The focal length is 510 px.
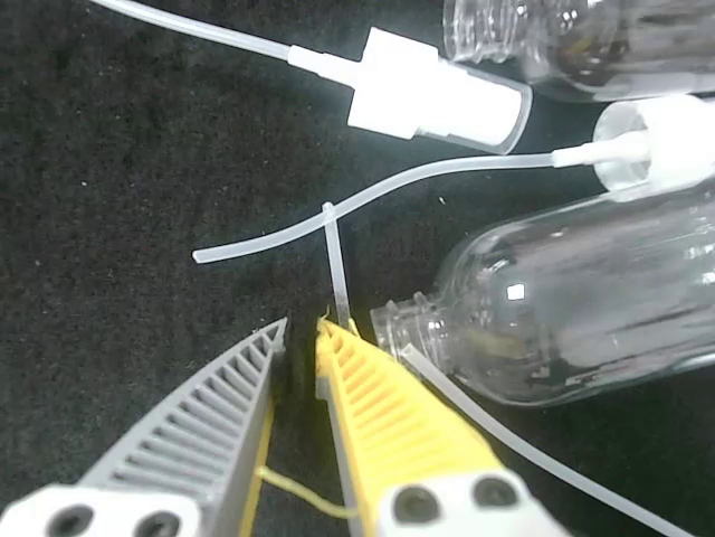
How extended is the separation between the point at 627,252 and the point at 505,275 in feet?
0.09

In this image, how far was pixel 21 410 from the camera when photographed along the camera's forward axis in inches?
5.34

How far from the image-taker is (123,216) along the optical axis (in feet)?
0.46

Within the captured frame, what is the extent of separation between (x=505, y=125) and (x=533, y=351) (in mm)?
56

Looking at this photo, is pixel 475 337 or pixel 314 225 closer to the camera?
pixel 475 337

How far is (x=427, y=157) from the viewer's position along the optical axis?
0.14 metres

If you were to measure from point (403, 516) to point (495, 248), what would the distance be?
0.212 ft

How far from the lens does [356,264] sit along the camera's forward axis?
0.14m

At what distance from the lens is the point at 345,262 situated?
0.14 meters

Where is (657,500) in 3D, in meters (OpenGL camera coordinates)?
(0.081, -0.062, -0.131)

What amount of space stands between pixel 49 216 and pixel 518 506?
13.3 centimetres

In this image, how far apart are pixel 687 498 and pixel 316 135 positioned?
136mm

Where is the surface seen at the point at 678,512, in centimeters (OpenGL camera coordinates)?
(8.7, -6.5, -13.1)

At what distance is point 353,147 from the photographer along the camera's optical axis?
139 millimetres

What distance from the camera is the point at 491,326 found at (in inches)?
4.40

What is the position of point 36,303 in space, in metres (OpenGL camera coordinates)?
(-0.083, -0.011, -0.137)

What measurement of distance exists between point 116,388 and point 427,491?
0.312ft

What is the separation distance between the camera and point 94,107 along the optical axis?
140mm

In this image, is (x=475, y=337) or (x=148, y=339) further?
(x=148, y=339)

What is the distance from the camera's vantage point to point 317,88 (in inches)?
5.51
